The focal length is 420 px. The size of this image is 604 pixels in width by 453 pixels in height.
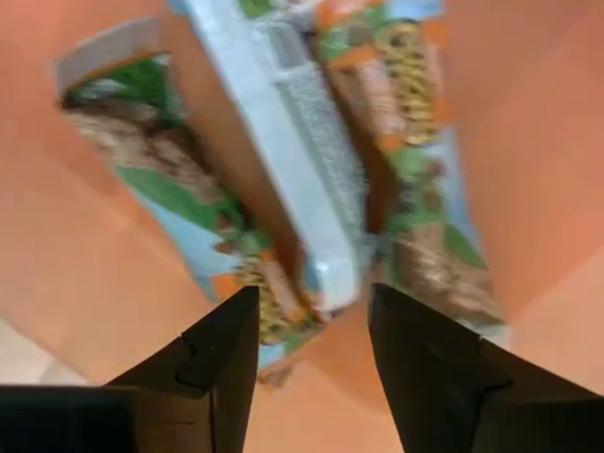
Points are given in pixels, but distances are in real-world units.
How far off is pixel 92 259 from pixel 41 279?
0.028 meters

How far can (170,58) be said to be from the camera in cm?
15.0

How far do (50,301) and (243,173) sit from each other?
10.8 cm

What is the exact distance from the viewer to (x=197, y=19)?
12.6 cm

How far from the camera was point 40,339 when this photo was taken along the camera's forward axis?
7.15 inches

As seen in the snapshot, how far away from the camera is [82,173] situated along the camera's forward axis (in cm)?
16.3

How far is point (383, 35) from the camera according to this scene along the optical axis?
4.84 inches

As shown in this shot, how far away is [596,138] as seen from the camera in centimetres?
15.8

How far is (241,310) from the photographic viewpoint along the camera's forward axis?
0.291ft

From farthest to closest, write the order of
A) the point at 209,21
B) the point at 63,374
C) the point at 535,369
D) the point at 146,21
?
1. the point at 63,374
2. the point at 146,21
3. the point at 209,21
4. the point at 535,369

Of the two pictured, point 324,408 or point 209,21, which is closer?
point 209,21

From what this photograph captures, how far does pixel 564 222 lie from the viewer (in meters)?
0.166

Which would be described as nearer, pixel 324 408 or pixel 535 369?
pixel 535 369

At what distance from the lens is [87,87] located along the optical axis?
127mm

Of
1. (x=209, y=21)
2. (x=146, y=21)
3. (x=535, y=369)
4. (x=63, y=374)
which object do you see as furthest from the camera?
(x=63, y=374)

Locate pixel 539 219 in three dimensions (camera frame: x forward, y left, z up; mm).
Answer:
(165, -89, 3)

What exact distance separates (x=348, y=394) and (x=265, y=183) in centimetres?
10.2

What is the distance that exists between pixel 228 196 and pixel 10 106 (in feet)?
0.329

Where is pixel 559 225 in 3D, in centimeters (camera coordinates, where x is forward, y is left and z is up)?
(16.6, -9.7, 0.0)

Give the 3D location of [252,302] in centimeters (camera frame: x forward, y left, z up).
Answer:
(9.4, 1.1, -1.7)

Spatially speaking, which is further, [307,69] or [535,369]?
[307,69]

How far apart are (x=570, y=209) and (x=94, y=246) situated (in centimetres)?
19.1

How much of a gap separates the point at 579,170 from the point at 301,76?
0.359 ft
